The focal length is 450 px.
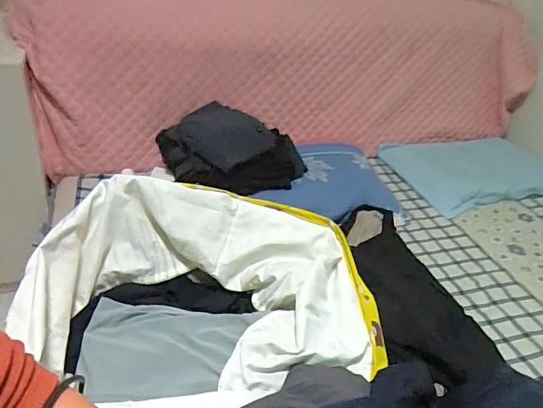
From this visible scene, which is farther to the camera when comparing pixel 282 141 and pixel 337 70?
pixel 337 70

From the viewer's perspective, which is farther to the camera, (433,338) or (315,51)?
(315,51)

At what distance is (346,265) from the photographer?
76.7 cm

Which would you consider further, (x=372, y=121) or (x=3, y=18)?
(x=372, y=121)

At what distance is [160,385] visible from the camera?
61.1 cm

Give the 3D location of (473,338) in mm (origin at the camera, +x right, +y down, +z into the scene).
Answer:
(468, 312, 1039)

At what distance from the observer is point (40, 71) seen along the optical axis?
1.322 meters

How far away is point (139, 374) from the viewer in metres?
0.618

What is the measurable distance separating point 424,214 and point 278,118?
621 mm

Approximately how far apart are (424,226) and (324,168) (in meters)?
0.384

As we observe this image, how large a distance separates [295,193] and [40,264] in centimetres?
93.8

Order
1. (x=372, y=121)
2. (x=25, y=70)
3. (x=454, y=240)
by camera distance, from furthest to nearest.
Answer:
1. (x=372, y=121)
2. (x=454, y=240)
3. (x=25, y=70)

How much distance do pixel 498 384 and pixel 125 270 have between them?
21.83 inches

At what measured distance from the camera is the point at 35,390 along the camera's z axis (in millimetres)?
295

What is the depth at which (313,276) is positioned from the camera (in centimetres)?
71.5

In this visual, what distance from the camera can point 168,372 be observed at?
62.8 centimetres

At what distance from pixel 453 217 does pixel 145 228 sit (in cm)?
117.9

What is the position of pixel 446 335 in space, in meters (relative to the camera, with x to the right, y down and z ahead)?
(0.405, 0.305, 1.038)

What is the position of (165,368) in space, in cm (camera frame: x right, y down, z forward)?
(-14.9, 23.2, 63.1)

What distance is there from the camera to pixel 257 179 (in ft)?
4.748

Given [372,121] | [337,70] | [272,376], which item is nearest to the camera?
[272,376]

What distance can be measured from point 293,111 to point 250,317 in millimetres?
1053

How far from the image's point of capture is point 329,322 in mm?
713
